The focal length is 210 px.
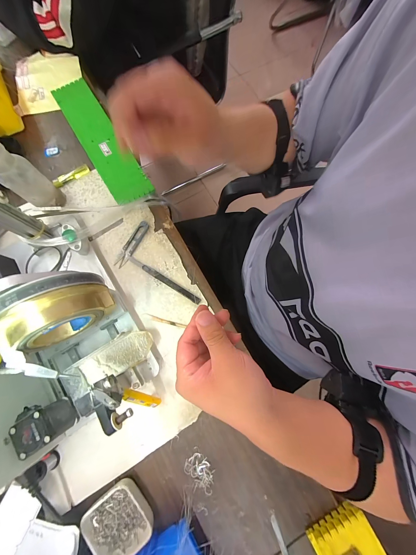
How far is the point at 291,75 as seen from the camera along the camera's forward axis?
142.7cm

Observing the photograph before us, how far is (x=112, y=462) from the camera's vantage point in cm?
34.1

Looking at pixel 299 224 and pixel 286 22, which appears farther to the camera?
pixel 286 22

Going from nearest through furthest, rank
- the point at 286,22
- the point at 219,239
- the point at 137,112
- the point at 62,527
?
the point at 137,112 < the point at 62,527 < the point at 219,239 < the point at 286,22

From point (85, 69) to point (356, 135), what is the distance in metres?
0.67

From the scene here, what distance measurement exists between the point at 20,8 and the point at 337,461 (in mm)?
949

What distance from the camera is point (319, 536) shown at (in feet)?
1.02

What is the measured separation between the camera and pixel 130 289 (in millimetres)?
404

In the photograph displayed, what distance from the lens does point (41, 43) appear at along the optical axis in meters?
0.49

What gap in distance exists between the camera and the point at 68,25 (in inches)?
17.86

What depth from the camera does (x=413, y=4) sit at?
0.17 m

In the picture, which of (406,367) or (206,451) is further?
(206,451)

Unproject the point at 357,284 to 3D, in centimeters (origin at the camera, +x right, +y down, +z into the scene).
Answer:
(16.1, 0.8, 23.1)

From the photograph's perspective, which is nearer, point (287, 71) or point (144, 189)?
point (144, 189)

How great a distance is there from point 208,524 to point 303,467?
21.9 centimetres

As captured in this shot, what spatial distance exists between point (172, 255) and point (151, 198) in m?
0.13

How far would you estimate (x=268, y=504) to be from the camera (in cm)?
33.3

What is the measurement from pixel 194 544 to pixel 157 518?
0.07 meters

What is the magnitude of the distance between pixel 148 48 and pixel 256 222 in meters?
0.59

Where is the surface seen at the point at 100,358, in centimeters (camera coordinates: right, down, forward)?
(-17.8, 13.4, 35.3)

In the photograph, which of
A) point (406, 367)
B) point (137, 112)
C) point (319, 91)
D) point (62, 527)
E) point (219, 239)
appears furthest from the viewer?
point (219, 239)

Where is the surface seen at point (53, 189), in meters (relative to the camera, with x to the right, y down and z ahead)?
(-0.297, -0.169, 0.411)

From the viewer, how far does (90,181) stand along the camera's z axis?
45.3 cm
